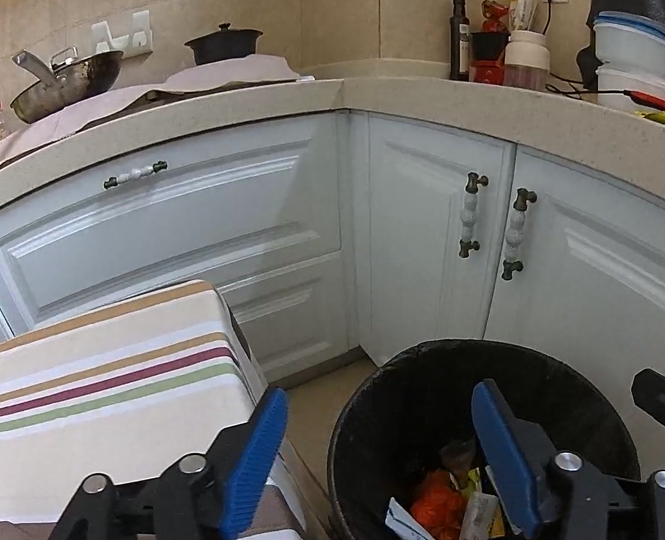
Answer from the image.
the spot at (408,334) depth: 72.1 cm
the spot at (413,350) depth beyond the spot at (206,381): 9.7 cm
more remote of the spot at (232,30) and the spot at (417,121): The spot at (232,30)
